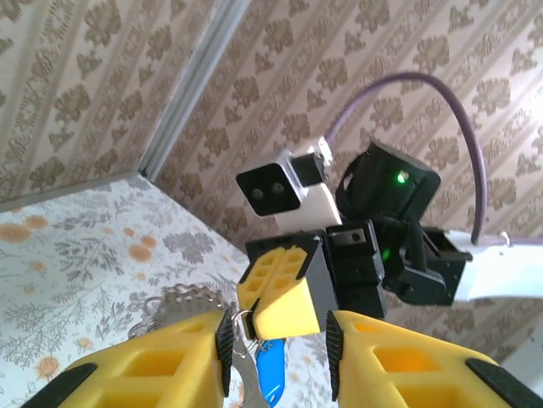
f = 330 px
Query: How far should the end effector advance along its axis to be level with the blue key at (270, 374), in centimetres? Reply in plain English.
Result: Estimated 6.0 cm.
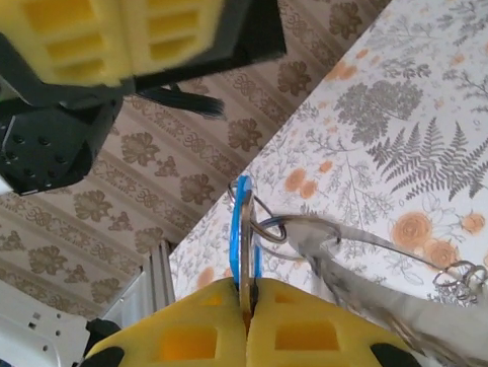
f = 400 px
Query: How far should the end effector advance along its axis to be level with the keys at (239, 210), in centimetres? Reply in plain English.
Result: Estimated 0.5 cm.
